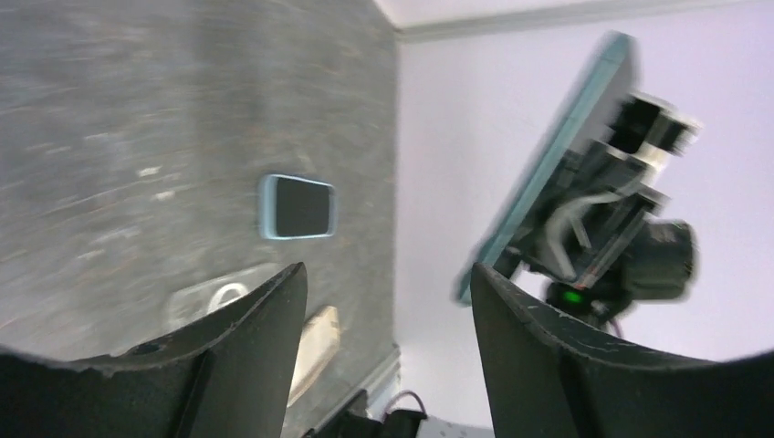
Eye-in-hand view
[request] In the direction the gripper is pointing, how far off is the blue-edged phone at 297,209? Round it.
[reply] 10 in or so.
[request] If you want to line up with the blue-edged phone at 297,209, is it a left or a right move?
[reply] left
